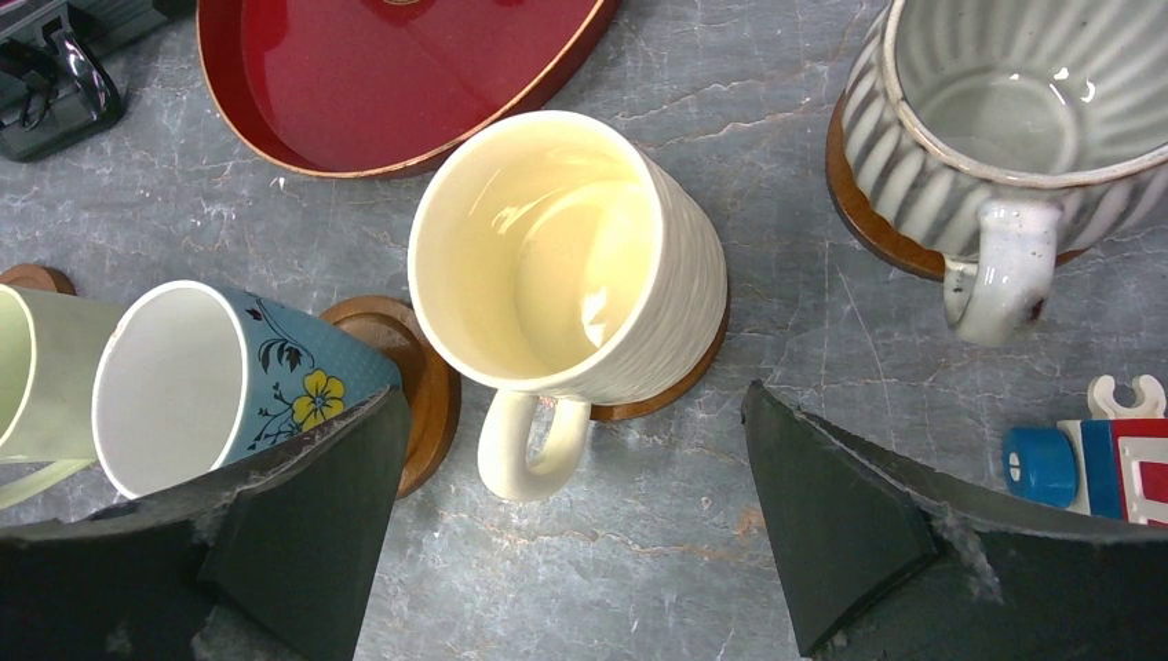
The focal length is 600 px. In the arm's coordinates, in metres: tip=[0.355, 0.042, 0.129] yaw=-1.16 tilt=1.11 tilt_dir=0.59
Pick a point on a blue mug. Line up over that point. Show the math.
Blue mug: pixel (192, 364)
Where the gripper would land: (668, 418)
Offset right in the picture ≈ -0.186 m
Offset up in the picture ≈ 0.021 m
Picture right, in the arm's axes = (cos(yaw), sin(yaw)) = (cos(-1.16), sin(-1.16)) = (0.399, -0.917)
Picture up, in the arm's axes = (-sin(yaw), cos(yaw)) = (0.917, 0.399)
Move = offset right · picture right + offset up · picture up = -0.186 · (0.399, -0.917) + 0.021 · (0.917, 0.399) = (-0.055, 0.179) m
Goal = tip + move = (0.355, 0.042) + (-0.055, 0.179) = (0.300, 0.221) m
Distance to move = √((-0.055)² + 0.179²) = 0.187 m
Lined up before moving (within 0.02 m)? 0.187 ≥ 0.02, so no
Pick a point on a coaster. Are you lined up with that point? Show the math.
Coaster: pixel (375, 317)
Where the gripper would land: (668, 418)
Offset right in the picture ≈ -0.152 m
Offset up in the picture ≈ 0.054 m
Picture right, in the arm's axes = (cos(yaw), sin(yaw)) = (cos(-1.16), sin(-1.16)) = (0.399, -0.917)
Picture up, in the arm's axes = (-sin(yaw), cos(yaw)) = (0.917, 0.399)
Move = offset right · picture right + offset up · picture up = -0.152 · (0.399, -0.917) + 0.054 · (0.917, 0.399) = (-0.011, 0.161) m
Goal = tip + move = (0.355, 0.042) + (-0.011, 0.161) = (0.344, 0.203) m
Distance to move = √((-0.011)² + 0.161²) = 0.161 m
Lined up (within 0.02 m)? 0.161 ≥ 0.02, so no
